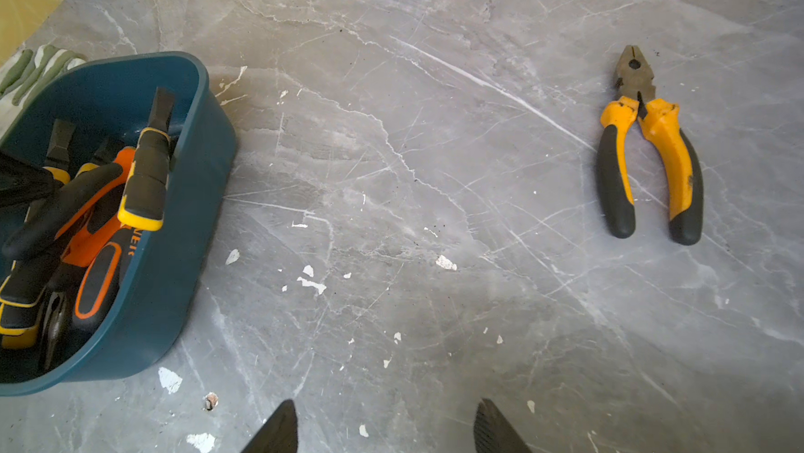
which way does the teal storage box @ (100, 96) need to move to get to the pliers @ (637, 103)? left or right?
right

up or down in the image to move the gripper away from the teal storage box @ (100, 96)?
down

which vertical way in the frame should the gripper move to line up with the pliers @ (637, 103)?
up

